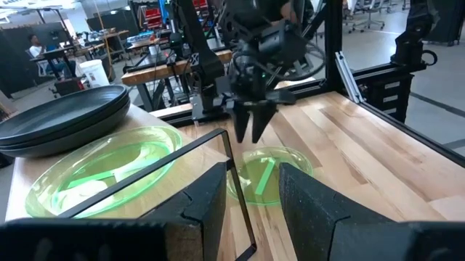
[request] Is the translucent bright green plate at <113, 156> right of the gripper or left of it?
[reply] Left
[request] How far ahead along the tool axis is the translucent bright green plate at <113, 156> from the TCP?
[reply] 6.1 inches
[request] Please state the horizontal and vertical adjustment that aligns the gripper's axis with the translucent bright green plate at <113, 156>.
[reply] Left: 6.1 inches, then down: 2.6 inches
